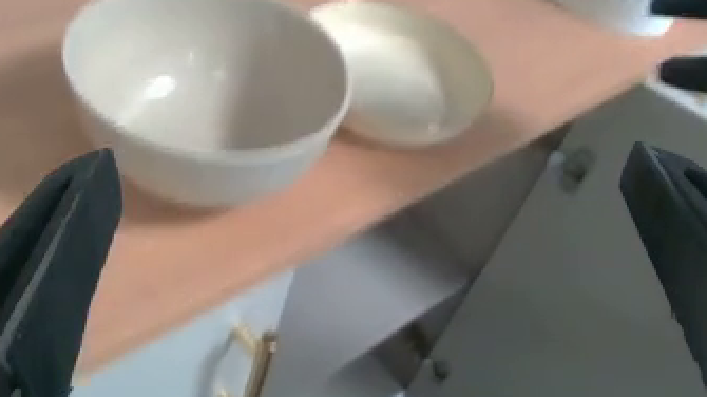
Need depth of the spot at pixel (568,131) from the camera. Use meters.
Around 0.680 m.

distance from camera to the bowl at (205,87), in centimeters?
Roughly 40.9 cm from the viewpoint.

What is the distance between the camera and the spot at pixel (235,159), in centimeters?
The camera is 30.0 cm from the spot at pixel (235,159).

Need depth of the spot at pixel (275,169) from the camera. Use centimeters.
Close to 31.8 cm.

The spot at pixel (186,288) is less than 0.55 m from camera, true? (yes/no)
yes

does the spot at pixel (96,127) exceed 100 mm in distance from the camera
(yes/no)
yes

